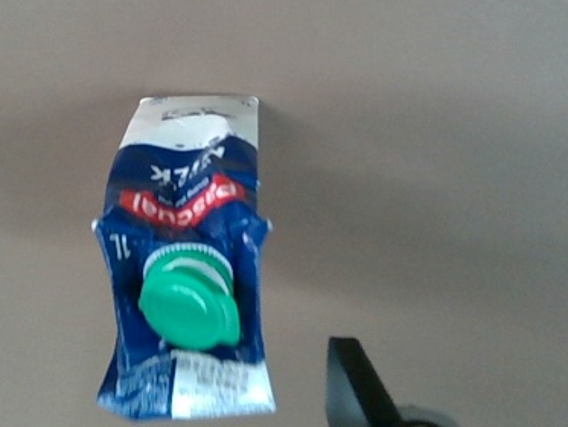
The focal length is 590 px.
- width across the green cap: 3.3 centimeters
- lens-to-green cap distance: 19.2 centimeters
